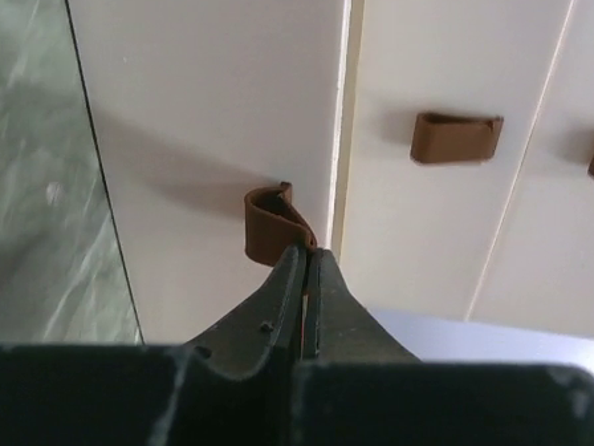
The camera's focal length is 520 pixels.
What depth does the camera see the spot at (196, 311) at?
It's roughly 22.0cm from the lens.

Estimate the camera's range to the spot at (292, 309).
Close to 9.8cm.

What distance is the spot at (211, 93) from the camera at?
Close to 15.6cm.

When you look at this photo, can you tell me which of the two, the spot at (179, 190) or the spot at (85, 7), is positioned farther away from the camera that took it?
That would be the spot at (179, 190).

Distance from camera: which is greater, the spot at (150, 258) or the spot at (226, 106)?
The spot at (150, 258) is deeper.

